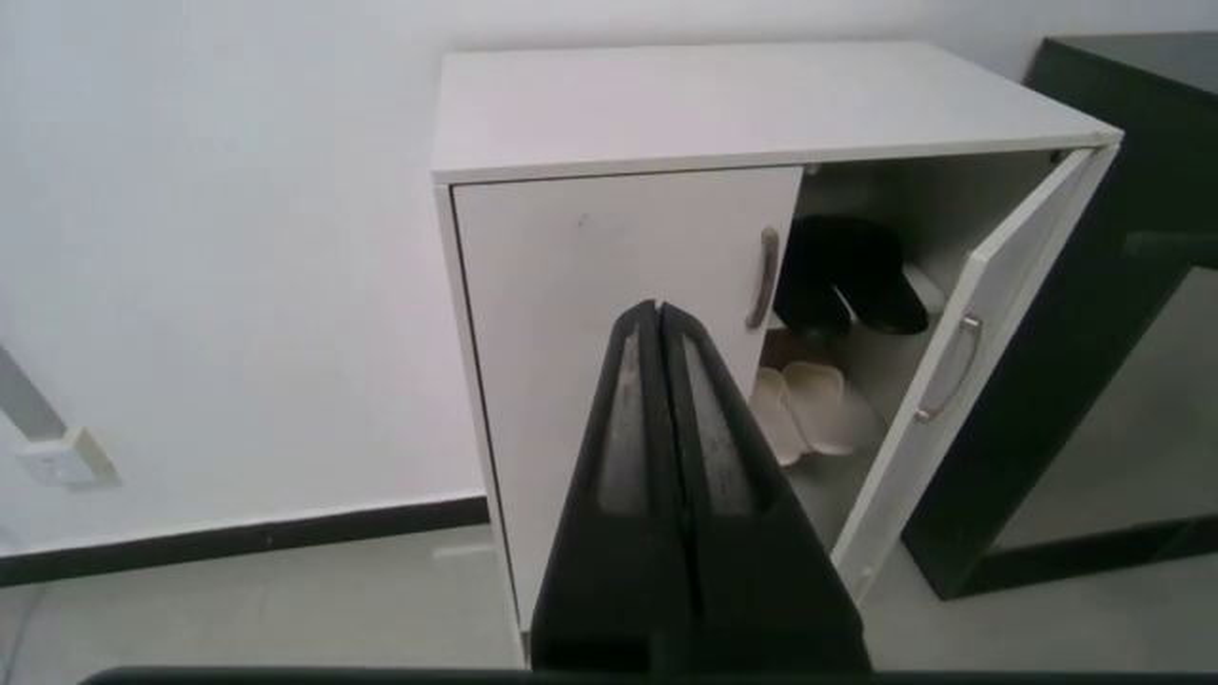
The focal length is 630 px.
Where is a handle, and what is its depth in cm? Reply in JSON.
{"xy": [754, 320], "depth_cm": 57.5}
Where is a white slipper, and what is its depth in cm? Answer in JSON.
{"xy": [830, 410], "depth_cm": 90.5}
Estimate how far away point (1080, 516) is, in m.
1.023
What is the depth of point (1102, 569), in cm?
118.3
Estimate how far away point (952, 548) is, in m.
1.071
